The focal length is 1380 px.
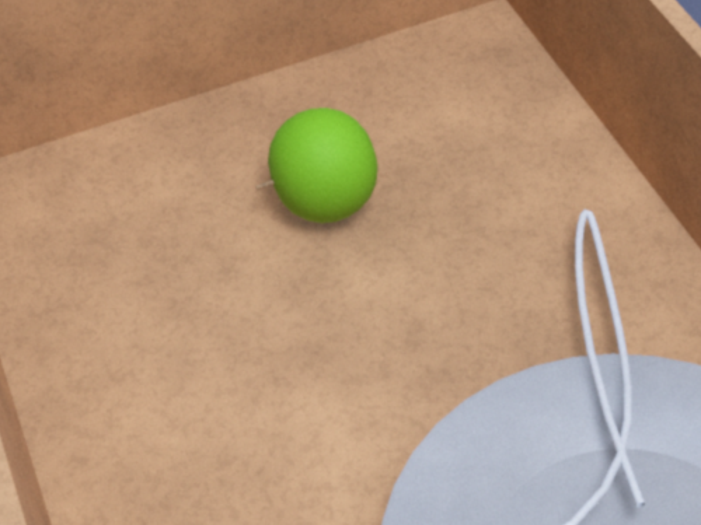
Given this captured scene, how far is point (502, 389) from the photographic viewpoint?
0.691 meters

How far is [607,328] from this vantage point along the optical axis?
0.731 metres

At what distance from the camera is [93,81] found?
840 mm

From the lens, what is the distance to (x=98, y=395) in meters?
0.727

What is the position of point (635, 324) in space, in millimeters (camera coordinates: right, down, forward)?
(152, 33, 732)

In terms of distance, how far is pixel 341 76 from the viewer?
0.880 m

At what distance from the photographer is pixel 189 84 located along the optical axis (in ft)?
2.854

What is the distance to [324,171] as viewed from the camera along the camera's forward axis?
2.462ft

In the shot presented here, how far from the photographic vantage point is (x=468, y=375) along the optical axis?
71.7 cm

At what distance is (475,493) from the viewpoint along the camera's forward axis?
2.165 ft
